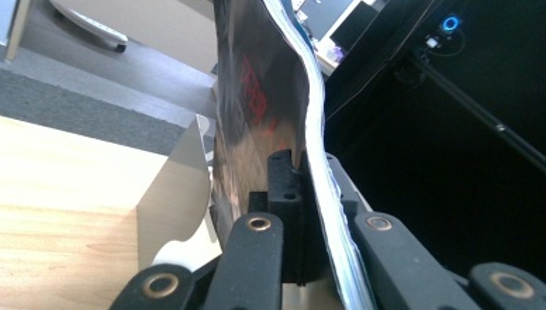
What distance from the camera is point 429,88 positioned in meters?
1.52

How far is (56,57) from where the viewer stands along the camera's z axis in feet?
4.89

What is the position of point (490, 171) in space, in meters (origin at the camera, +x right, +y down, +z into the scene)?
(0.885, 0.066, 1.248)

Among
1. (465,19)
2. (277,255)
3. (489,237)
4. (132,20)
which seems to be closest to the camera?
(277,255)

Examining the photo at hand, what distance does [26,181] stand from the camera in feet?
1.13

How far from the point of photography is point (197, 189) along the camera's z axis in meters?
0.30

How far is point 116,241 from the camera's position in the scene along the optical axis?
1.193 ft

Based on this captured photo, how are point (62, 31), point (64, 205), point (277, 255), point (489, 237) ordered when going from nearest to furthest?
point (277, 255) → point (64, 205) → point (489, 237) → point (62, 31)

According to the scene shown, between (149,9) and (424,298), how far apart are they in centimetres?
155.2

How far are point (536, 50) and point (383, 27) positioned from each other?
0.63 meters

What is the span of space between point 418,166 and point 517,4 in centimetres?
78.8

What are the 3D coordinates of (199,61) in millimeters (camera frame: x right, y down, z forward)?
(-386, -489, 1584)

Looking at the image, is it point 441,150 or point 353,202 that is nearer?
point 353,202

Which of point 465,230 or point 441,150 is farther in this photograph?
point 441,150

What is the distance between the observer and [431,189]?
1.41 metres

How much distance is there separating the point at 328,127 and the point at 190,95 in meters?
1.00

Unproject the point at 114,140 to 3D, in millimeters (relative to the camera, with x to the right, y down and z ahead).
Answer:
(-715, -67, 1357)

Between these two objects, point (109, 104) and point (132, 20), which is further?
point (109, 104)

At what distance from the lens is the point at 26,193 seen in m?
0.33

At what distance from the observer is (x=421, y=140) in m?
1.50

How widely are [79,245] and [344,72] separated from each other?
1.50 meters

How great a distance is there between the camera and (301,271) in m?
0.08

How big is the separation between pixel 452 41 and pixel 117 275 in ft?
5.55
